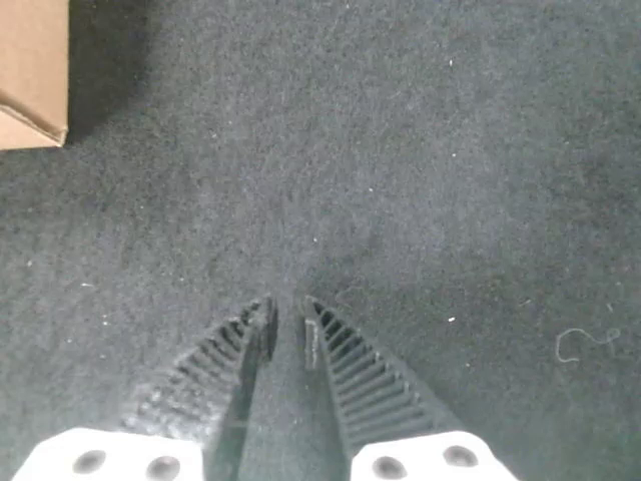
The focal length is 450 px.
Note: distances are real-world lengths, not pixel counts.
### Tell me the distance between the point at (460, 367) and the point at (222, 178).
roughly 0.098 m

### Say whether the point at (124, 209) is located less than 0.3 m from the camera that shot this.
yes

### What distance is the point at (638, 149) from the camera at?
Somewhere near 0.147 m.

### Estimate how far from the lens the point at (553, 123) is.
0.148 m or so.

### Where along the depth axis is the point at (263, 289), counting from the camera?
Roughly 0.149 m.

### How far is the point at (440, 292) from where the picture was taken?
The depth is 0.147 m.

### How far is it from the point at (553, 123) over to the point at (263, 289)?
Straight line: 0.109 m.

